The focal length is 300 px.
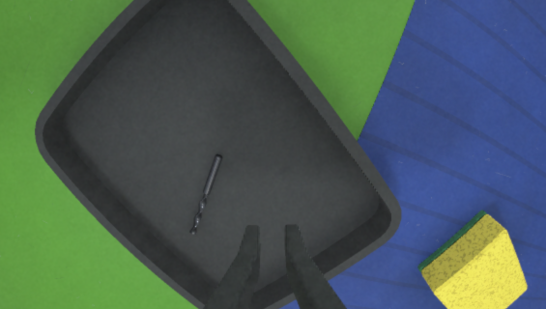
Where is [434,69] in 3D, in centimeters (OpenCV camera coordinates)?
(9.9, -5.2, 16.4)

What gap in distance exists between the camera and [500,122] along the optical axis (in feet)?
0.579

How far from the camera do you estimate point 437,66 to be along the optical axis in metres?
0.163

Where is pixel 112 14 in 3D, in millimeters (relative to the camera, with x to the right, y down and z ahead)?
(-94, -81, 148)

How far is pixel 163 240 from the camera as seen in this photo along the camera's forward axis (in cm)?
19.3

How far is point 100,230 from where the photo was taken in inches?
7.66

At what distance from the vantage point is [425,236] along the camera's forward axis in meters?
0.204

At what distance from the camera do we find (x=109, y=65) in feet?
0.505

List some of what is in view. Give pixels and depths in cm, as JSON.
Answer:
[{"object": "sponge", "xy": [475, 272], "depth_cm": 17.9}, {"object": "tray", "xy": [196, 109], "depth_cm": 16.5}]

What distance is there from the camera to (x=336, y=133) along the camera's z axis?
0.490ft

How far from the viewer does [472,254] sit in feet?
0.587
